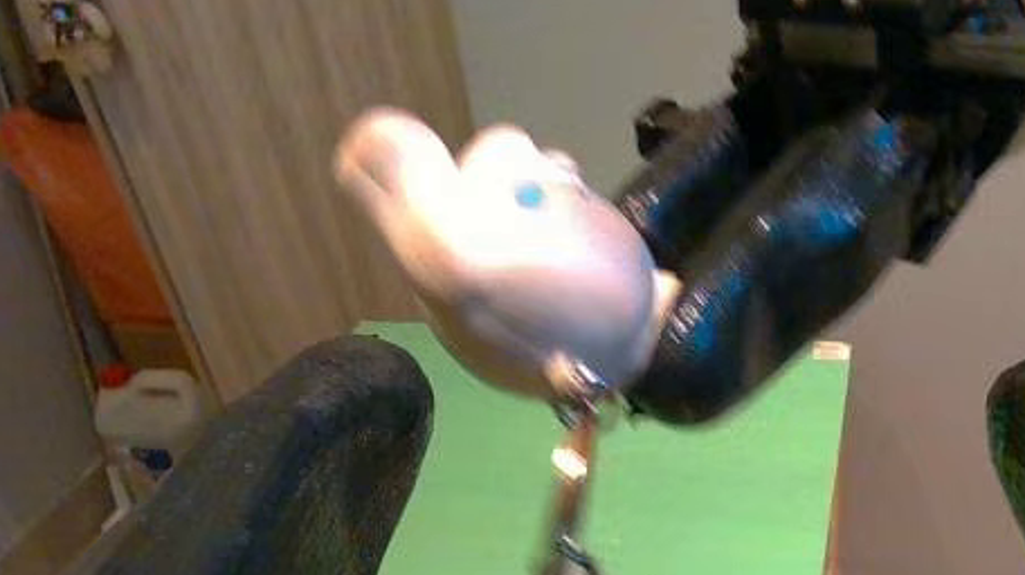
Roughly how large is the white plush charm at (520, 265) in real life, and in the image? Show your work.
Physical size ≈ 4.7 cm
Edge pixels: (378, 110), (629, 383)
Size in the image = sqrt((629 - 378)^2 + (383 - 110)^2) = 371 px
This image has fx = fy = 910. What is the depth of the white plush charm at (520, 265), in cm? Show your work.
Depth = focal length * physical size / size in the image = 910 * 4.7 / 371 = 11.5 cm
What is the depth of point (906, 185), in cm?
15.0
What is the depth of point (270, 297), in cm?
103.2
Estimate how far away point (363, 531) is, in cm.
8.5
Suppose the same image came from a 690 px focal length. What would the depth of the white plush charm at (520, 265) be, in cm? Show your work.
Depth = focal length * physical size / size in the image = 690 * 4.7 / 371 = 8.7 cm
